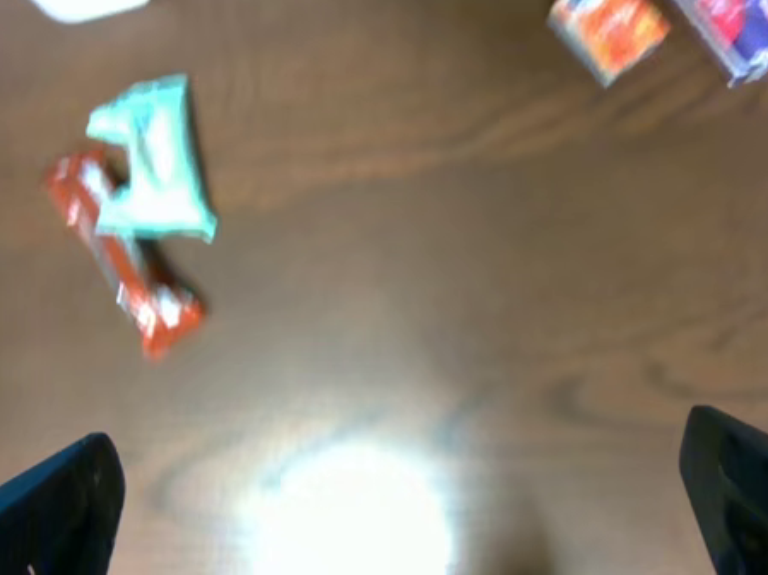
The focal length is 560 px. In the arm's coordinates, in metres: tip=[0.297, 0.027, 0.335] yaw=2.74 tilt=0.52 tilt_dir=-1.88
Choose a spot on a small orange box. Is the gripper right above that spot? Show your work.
Small orange box: pixel (608, 24)
Going straight down, the gripper lands at: (410, 350)
Error right in the image ≈ 0.148 m
Error up in the image ≈ 0.245 m
Image right, in the arm's axes = (cos(yaw), sin(yaw)) = (cos(2.74), sin(2.74)) = (-0.920, 0.391)
Image up, in the arm's axes = (-sin(yaw), cos(yaw)) = (-0.391, -0.920)
Move = error right × image right + error up × image up = 0.148 × (-0.920, 0.391) + 0.245 × (-0.391, -0.920) = (-0.232, -0.168) m
Goal = tip + move = (0.297, 0.027) + (-0.232, -0.168) = (0.065, -0.141) m
Length of the move = √((-0.232)² + (-0.168)²) = 0.286 m
Lined up (within 0.02 m)? 0.286 ≥ 0.02, so no
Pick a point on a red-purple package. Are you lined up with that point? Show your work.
Red-purple package: pixel (756, 2)
Going straight down, the gripper lands at: (410, 350)
Error right in the image ≈ 0.239 m
Error up in the image ≈ 0.244 m
Image right, in the arm's axes = (cos(yaw), sin(yaw)) = (cos(2.74), sin(2.74)) = (-0.920, 0.391)
Image up, in the arm's axes = (-sin(yaw), cos(yaw)) = (-0.391, -0.920)
Move = error right × image right + error up × image up = 0.239 × (-0.920, 0.391) + 0.244 × (-0.391, -0.920) = (-0.315, -0.131) m
Goal = tip + move = (0.297, 0.027) + (-0.315, -0.131) = (-0.018, -0.104) m
Length of the move = √((-0.315)² + (-0.131)²) = 0.341 m
Lined up (within 0.02 m)? 0.341 ≥ 0.02, so no
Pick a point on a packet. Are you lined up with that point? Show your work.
Packet: pixel (163, 308)
Going straight down, the gripper lands at: (410, 350)
Error right in the image ≈ -0.187 m
Error up in the image ≈ 0.030 m
Image right, in the arm's axes = (cos(yaw), sin(yaw)) = (cos(2.74), sin(2.74)) = (-0.920, 0.391)
Image up, in the arm's axes = (-sin(yaw), cos(yaw)) = (-0.391, -0.920)
Move = error right × image right + error up × image up = -0.187 × (-0.920, 0.391) + 0.030 × (-0.391, -0.920) = (0.160, -0.101) m
Goal = tip + move = (0.297, 0.027) + (0.160, -0.101) = (0.457, -0.074) m
Length of the move = √(0.160² + (-0.101)²) = 0.189 m
Lined up (within 0.02 m)? 0.189 ≥ 0.02, so no
